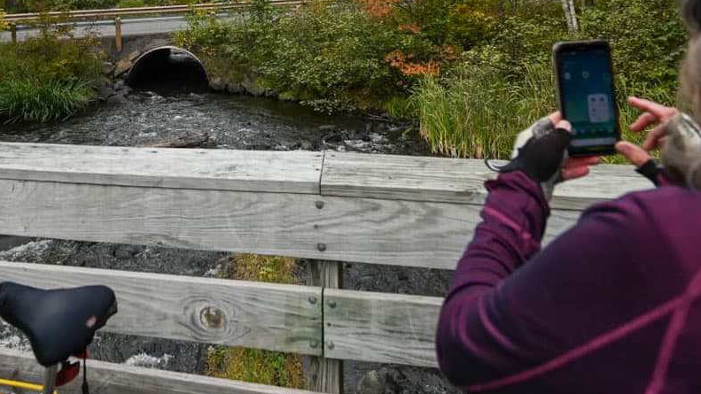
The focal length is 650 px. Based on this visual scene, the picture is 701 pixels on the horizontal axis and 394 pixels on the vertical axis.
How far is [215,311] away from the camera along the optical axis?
1949 mm

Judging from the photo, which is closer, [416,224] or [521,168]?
[521,168]

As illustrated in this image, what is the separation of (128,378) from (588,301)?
1641 millimetres

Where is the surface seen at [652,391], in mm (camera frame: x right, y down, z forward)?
(298, 194, 829)

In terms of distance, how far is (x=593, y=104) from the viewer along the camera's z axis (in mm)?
1356

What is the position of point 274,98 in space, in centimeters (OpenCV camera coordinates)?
(-197, -249, 1625)

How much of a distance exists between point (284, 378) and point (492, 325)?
254 cm

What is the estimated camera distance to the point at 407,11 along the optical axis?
1497 cm

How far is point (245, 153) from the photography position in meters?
1.98

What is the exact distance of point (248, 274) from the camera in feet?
17.5

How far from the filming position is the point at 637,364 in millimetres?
827

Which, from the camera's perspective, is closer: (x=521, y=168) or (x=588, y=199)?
(x=521, y=168)

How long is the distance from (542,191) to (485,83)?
11.3 meters

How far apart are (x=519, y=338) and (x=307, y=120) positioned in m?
13.4

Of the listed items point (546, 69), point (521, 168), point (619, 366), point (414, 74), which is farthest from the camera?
point (414, 74)

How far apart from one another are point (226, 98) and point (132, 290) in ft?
49.0

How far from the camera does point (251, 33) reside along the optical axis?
55.8 feet

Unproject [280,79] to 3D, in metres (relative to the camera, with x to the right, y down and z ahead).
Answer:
(-1.80, -2.95, 16.07)

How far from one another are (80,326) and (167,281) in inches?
23.9

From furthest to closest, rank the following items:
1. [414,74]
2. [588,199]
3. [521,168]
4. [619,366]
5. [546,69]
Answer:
[414,74] > [546,69] > [588,199] > [521,168] > [619,366]

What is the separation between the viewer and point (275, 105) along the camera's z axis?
50.9 ft

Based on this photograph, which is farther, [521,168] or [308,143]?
[308,143]

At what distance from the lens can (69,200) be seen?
1.85m
